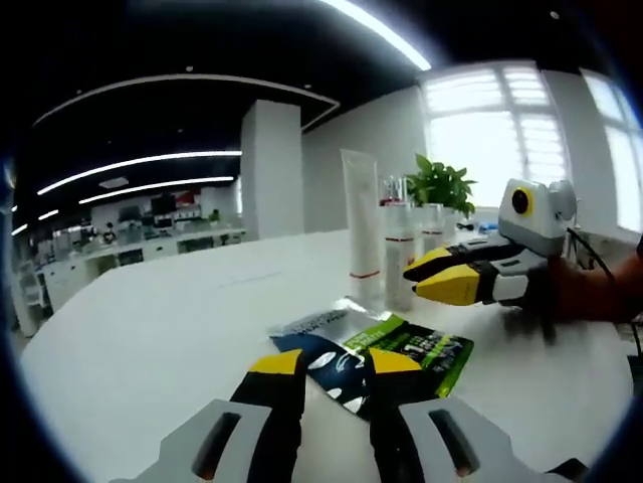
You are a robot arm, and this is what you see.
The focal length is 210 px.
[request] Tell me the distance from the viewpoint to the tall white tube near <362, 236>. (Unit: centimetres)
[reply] 25.8 cm
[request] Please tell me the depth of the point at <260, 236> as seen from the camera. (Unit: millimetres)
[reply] 2617 mm
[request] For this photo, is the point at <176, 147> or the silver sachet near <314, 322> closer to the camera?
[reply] The silver sachet near <314, 322>
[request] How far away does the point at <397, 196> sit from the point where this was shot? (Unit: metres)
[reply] 0.318 m
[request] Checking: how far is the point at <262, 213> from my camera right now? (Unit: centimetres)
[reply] 259.8 cm
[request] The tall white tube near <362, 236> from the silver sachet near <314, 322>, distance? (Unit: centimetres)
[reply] 11.5 cm
